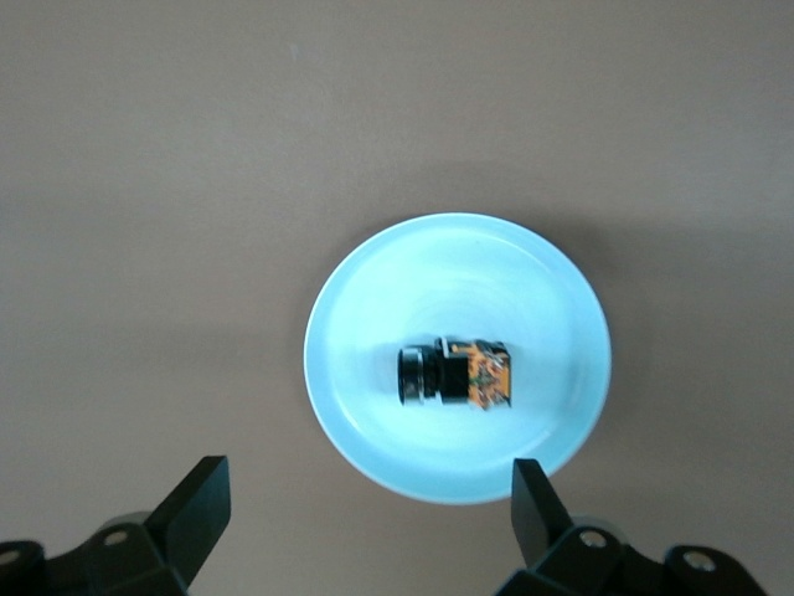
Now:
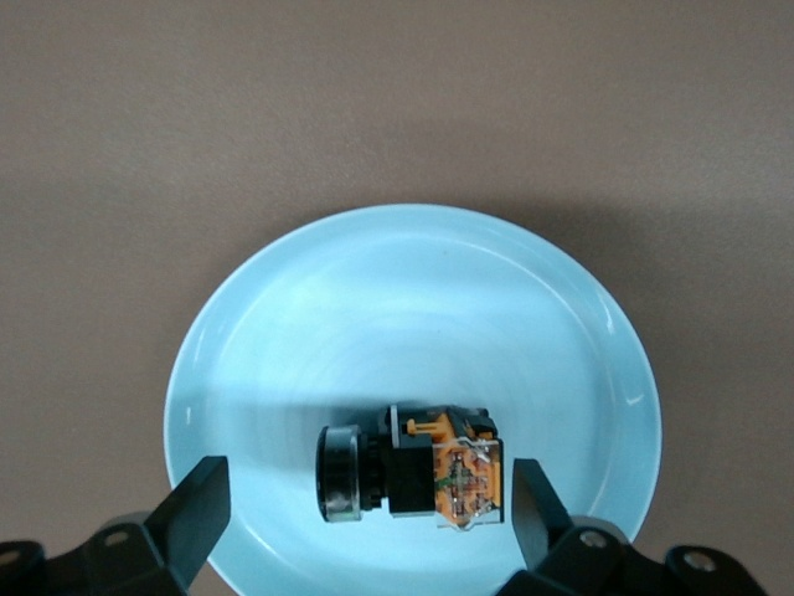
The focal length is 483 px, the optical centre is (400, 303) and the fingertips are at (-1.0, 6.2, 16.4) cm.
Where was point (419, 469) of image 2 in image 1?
[460, 371]
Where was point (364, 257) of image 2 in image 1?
[427, 245]
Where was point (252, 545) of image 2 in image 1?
[353, 432]
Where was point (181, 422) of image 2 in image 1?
[313, 349]
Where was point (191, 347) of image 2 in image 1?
[322, 301]
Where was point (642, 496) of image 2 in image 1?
[597, 393]
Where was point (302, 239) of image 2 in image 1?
[391, 233]
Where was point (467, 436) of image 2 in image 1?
[489, 352]
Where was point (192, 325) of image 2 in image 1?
[324, 287]
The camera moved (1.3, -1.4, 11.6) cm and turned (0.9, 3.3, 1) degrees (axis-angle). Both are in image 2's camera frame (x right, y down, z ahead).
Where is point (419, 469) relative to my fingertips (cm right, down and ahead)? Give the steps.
Same point in image 1: (460, 371)
Lens distortion: small
With the camera's turn undone = (460, 371) rotated by (-0.9, -3.3, -1) degrees = (433, 378)
Shift in y = 378 - 469 = -91 px
Pixels from centre = 378 - 303 = 75 px
Depth = (focal length * move down - pixels from centre * move ahead) / shift = (483 * (-1.4) - 75 * 11.6) / (-91) = (-676.2 - 870) / (-91) = -1546.2 / (-91) = 17.0 cm
Right of the camera = (x - centre x) * depth / focal length = (419 - 400) * 17.0 / 483 = 0.7 cm
Down from the camera = (y - centre y) * depth / focal length = (469 - 303) * 17.0 / 483 = 5.8 cm
From the fingertips = (right, down, depth) - fingertips = (0.7, 5.8, 17.0) - (-1.0, 6.2, 16.4) = (1.7, -0.4, 0.6) cm
Would the fingertips close on that exact spot? maybe
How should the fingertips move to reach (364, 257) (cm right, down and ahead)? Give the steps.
Same point in image 1: (427, 245)
Lens distortion: small
With the camera's turn undone = (427, 245) rotated by (-0.9, -3.3, -1) degrees = (398, 253)
Shift in x = 398 - 364 = 34 px
Pixels from centre = 398 - 400 = -2 px
Depth = (focal length * move right - pixels from centre * move ahead) / shift = (483 * 1.3 - (-2) * 11.6) / 34 = (627.9 - (-23.2)) / 34 = 651.1 / 34 = 19.2 cm
Right of the camera = (x - centre x) * depth / focal length = (364 - 400) * 19.2 / 483 = -1.4 cm
Down from the camera = (y - centre y) * depth / focal length = (257 - 303) * 19.2 / 483 = -1.8 cm
From the fingertips = (right, down, depth) - fingertips = (-1.4, -1.8, 19.2) - (-1.0, 6.2, 16.4) = (-0.4, -8.0, 2.8) cm
Would the fingertips close on that exact spot? no
